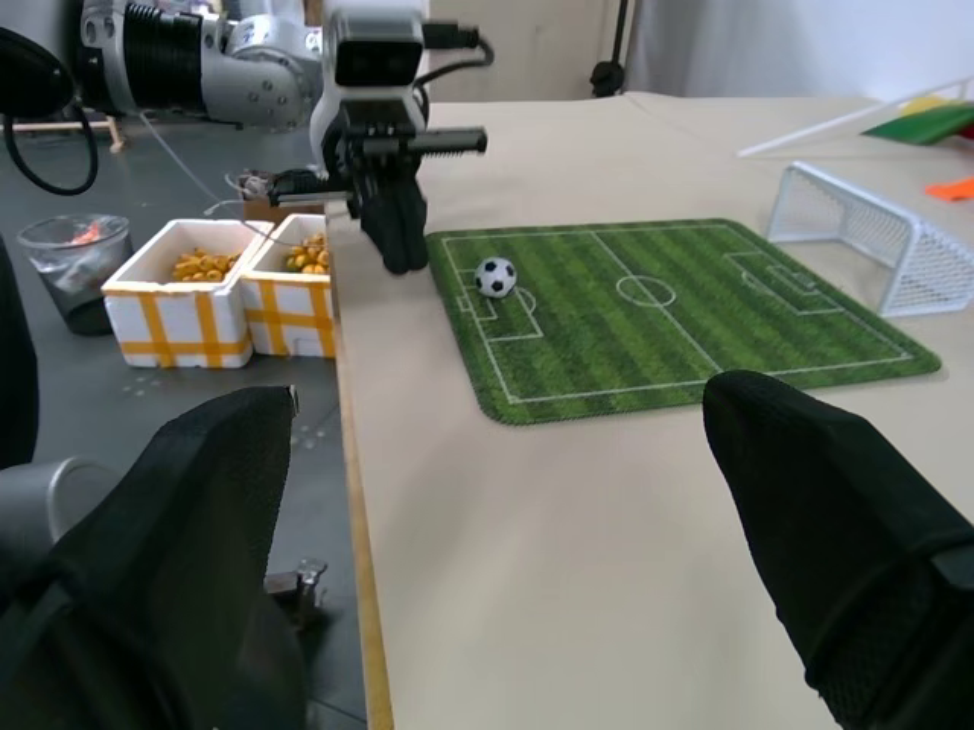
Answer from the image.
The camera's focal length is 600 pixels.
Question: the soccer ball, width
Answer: 2.2 cm

